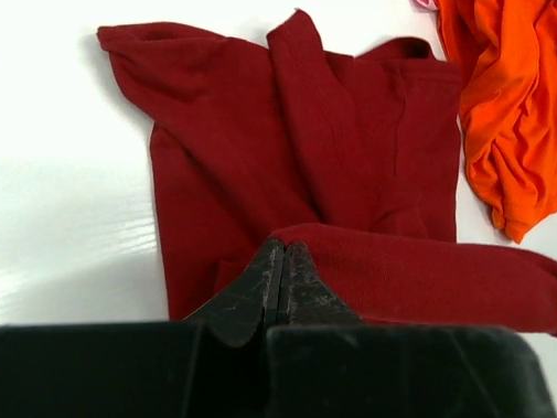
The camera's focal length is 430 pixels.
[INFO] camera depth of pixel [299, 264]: 4.5 inches
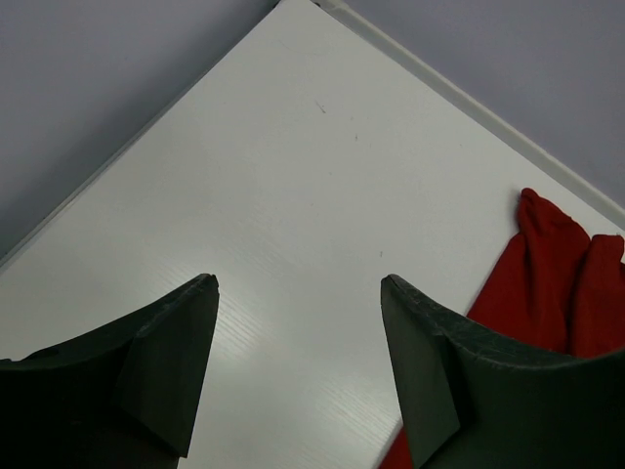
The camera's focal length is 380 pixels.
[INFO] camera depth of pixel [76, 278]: 13.5 inches
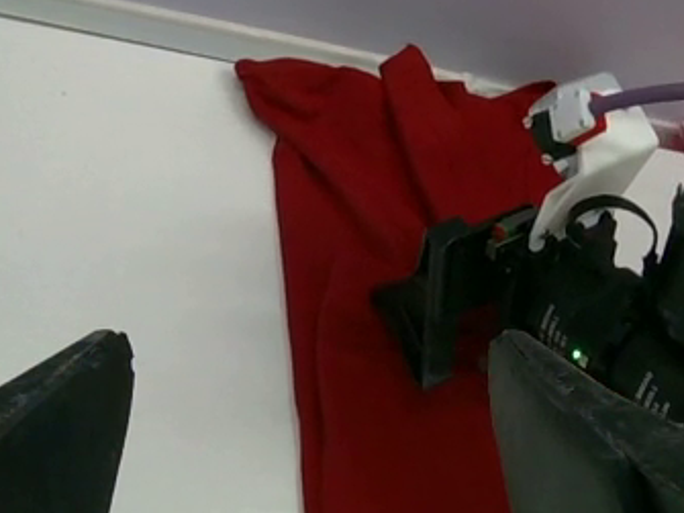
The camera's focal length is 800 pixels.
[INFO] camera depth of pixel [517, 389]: 5.1 inches
